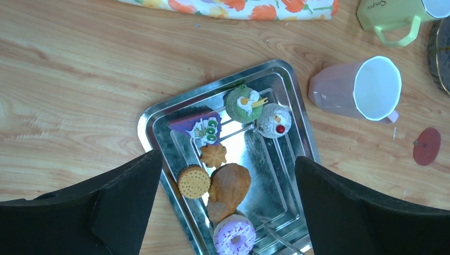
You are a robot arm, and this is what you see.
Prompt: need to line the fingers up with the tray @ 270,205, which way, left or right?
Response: Right, no doubt.

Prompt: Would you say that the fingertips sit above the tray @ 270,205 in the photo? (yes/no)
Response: Yes.

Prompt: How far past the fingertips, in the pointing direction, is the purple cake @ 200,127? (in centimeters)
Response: Still 11.8 cm.

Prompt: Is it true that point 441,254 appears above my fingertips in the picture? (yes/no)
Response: No.

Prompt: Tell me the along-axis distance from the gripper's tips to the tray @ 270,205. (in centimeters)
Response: About 7.6 cm.

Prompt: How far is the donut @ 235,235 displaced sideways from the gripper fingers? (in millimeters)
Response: Roughly 10 mm right for the donut @ 235,235.

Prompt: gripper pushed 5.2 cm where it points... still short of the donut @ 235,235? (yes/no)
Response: No

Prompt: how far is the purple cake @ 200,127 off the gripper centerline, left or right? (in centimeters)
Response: 3.9 cm left or so.

